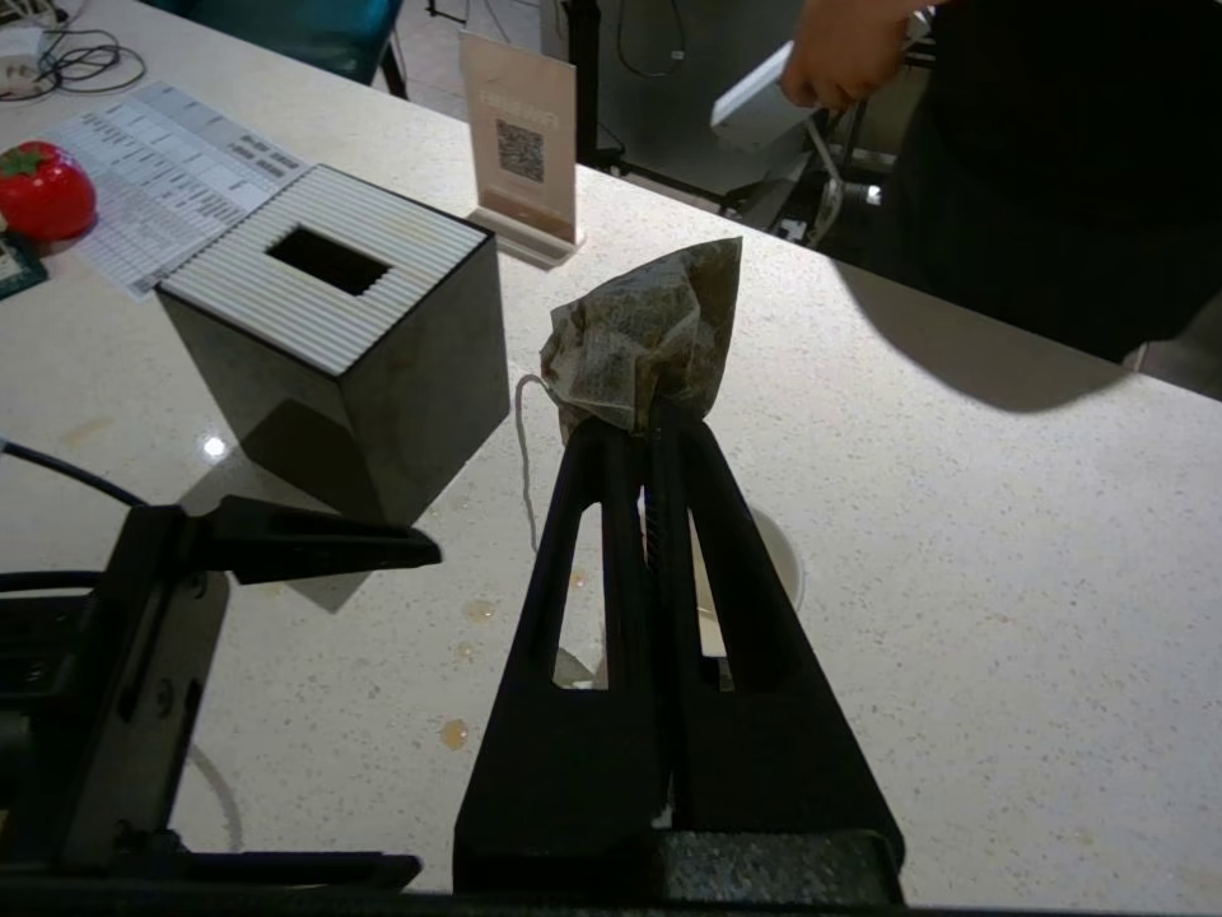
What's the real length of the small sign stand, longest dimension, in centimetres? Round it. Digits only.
16
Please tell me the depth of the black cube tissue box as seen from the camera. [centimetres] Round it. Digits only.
42
